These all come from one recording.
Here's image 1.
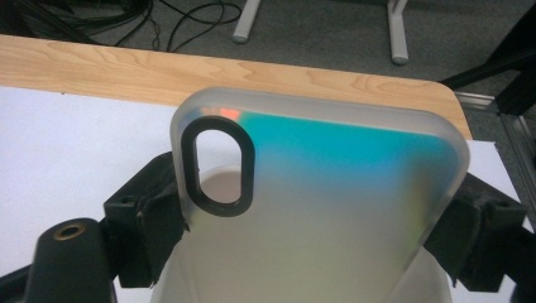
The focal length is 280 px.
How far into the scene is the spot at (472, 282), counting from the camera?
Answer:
7.0 centimeters
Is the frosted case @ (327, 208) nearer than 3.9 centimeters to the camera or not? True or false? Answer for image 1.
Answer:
False
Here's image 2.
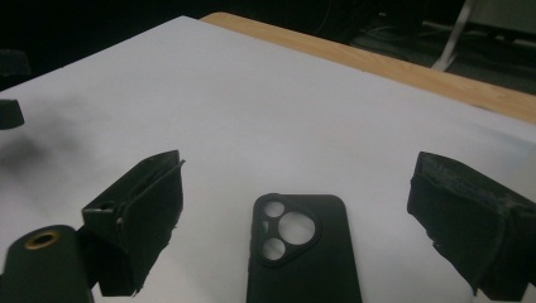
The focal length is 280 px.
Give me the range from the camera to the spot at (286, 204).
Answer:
23.1 centimeters
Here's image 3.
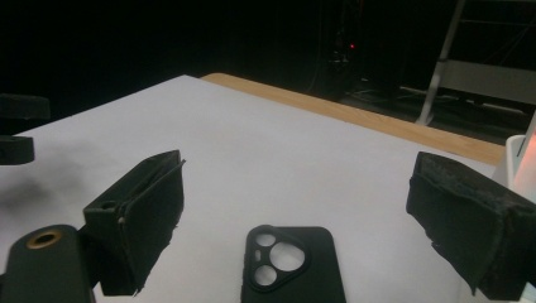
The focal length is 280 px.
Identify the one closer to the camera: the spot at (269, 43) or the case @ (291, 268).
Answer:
The case @ (291, 268)
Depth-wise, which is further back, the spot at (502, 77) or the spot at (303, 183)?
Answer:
The spot at (502, 77)
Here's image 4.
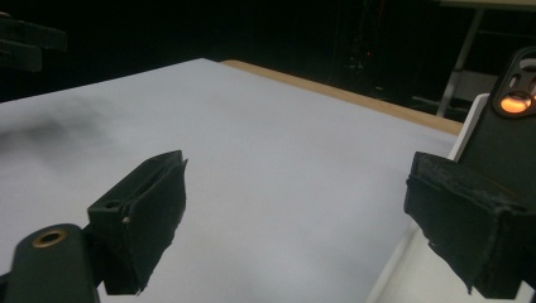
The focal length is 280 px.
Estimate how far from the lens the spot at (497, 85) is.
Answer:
23.2 centimeters
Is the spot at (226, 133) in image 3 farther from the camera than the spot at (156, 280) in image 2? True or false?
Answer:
True
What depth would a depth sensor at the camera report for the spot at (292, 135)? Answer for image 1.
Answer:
6.2 centimeters
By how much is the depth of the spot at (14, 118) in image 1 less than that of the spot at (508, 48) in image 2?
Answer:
138.2 centimeters
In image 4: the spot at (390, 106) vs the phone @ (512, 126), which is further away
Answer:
The spot at (390, 106)
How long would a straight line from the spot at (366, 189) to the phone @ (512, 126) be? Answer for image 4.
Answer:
12.5 centimeters
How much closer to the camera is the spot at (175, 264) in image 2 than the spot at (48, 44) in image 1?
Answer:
11.8 centimeters
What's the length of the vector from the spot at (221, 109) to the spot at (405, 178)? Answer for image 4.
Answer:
27.8 centimeters
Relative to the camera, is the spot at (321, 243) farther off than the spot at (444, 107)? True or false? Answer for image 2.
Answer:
False
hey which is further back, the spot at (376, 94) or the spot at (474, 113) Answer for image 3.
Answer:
The spot at (376, 94)
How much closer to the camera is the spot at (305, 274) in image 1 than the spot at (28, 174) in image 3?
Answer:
26.2 centimeters
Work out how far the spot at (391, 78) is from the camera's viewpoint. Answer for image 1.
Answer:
31.8 centimeters
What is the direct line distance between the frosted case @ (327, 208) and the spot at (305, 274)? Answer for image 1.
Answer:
2.7 centimeters
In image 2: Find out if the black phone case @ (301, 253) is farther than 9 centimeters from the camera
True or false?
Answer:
True
